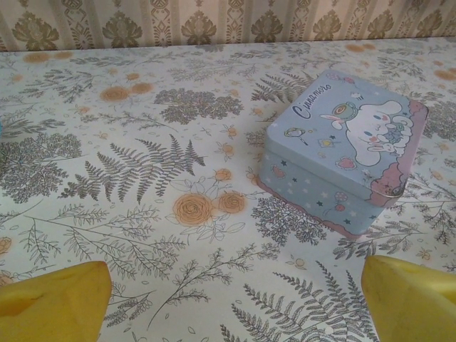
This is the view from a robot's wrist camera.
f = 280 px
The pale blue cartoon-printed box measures 5.0 in across.
